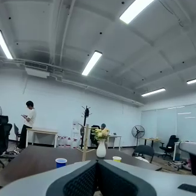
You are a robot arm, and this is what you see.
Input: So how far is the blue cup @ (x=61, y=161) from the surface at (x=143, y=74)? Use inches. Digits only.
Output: 184.2
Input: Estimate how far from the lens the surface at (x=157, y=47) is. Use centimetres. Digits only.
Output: 255.0
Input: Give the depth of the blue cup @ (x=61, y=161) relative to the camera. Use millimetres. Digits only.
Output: 474
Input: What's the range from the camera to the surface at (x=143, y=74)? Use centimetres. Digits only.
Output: 417.0
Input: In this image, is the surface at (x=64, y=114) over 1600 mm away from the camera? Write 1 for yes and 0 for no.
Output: 1
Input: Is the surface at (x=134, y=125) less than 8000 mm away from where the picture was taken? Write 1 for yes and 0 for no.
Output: 1
